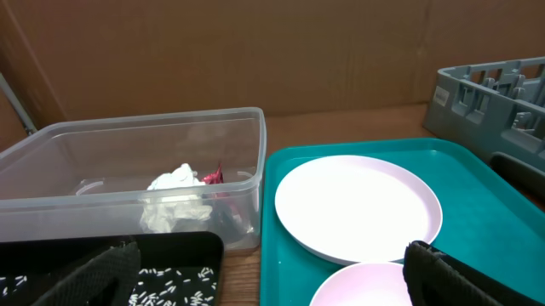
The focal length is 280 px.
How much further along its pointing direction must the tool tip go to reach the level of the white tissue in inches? 5.3
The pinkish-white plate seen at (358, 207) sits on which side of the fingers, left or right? right
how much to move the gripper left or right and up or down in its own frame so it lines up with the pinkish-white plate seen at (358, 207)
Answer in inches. 4.1 to the right and 5.3 down
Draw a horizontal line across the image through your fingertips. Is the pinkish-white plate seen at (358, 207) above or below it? above
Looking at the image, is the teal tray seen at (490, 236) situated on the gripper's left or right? right
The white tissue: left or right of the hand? left
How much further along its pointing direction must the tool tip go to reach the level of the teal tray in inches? 6.0
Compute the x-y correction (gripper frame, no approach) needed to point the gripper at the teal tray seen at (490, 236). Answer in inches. 9.1 to the right and 5.3 down
